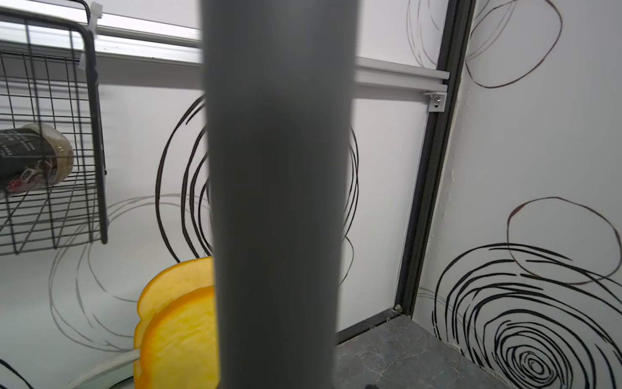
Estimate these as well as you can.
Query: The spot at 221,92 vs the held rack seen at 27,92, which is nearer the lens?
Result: The spot at 221,92.
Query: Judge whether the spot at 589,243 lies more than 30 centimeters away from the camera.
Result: Yep.
